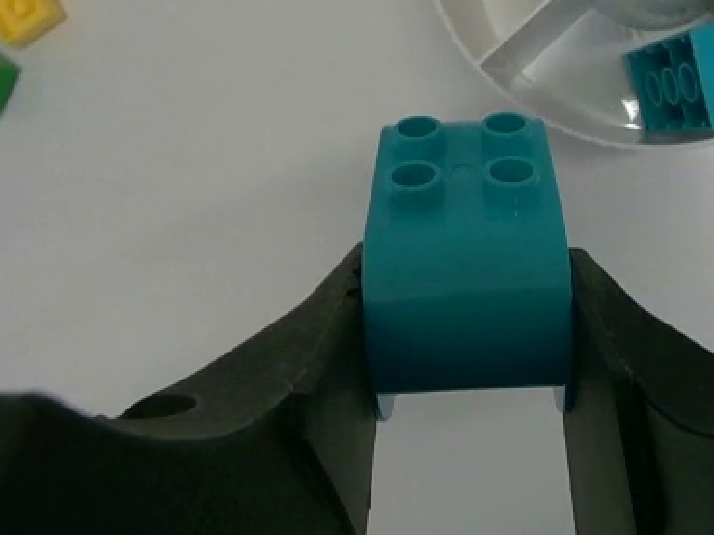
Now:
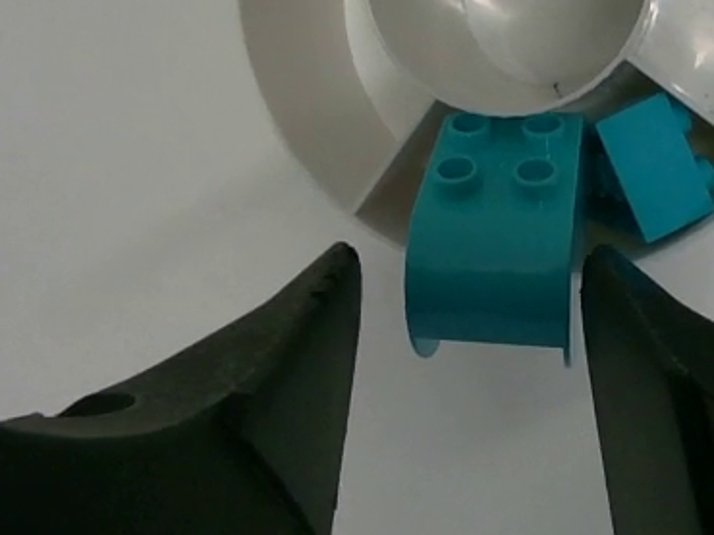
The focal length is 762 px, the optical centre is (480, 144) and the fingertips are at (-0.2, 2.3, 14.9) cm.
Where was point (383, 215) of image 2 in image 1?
[503, 69]
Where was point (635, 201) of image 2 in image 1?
[709, 96]
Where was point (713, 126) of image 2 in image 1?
out of view
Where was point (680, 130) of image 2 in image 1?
out of view
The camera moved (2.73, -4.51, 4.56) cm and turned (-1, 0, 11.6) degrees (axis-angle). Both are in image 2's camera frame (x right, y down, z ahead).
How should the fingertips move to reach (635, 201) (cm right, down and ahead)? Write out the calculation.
In image 1: (709, 96)
Lens distortion: small
Corrected for the turn = (709, 96) rotated by (1, 0, -11.6) degrees = (694, 38)
Disparity in y = 38 - 201 = -163 px
Pixels from centre = 38 - 144 = -106 px
Depth = (focal length · move down - pixels from centre · move ahead) / disparity = (762 · (-4.51) - (-106) · 4.56) / (-163) = (-3436.62 - (-483.36)) / (-163) = -2953.26 / (-163) = 18.1 cm
Right of the camera = (x - centre x) · depth / focal length = (635 - 480) · 18.1 / 762 = 3.7 cm
Down from the camera = (y - centre y) · depth / focal length = (201 - 144) · 18.1 / 762 = 1.4 cm
From the fingertips = (right, down, depth) - fingertips = (3.7, 1.4, 18.1) - (-0.2, 2.3, 14.9) = (3.9, -0.9, 3.2) cm
Would the fingertips close on that exact spot? no
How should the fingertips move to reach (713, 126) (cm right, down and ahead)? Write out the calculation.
In image 1: out of view, so can't triangulate
Estimated depth ≈ 19.2 cm
Right of the camera = (x - centre x) · depth / focal length = (713 - 480) · 19.2 / 762 = 5.9 cm
Down from the camera = (y - centre y) · depth / focal length = (126 - 144) · 19.2 / 762 = -0.5 cm
From the fingertips = (right, down, depth) - fingertips = (5.9, -0.5, 19.2) - (-0.2, 2.3, 14.9) = (6.1, -2.8, 4.3) cm
Would the fingertips close on that exact spot? no
